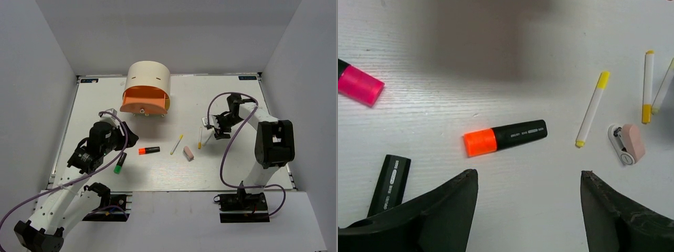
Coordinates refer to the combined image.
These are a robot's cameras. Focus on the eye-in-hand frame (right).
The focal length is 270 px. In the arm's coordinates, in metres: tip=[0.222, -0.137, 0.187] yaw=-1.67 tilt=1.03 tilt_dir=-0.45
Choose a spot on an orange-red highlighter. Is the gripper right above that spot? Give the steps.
Orange-red highlighter: pixel (505, 138)
Where the gripper would land: (456, 167)
Error right in the picture ~ 0.052 m
Error up in the picture ~ 0.034 m
Picture right, in the arm's axes = (cos(yaw), sin(yaw)) = (cos(-1.67), sin(-1.67)) = (-0.099, -0.995)
Picture up, in the arm's axes = (-sin(yaw), cos(yaw)) = (0.995, -0.099)
Move = error right * picture right + error up * picture up = 0.052 * (-0.099, -0.995) + 0.034 * (0.995, -0.099) = (0.029, -0.055) m
New position = tip + move = (0.222, -0.137) + (0.029, -0.055) = (0.251, -0.192) m
Distance to move = sqrt(0.029**2 + (-0.055)**2) = 0.062 m
Lined up (within 0.02 m)? 0.062 >= 0.02, so no
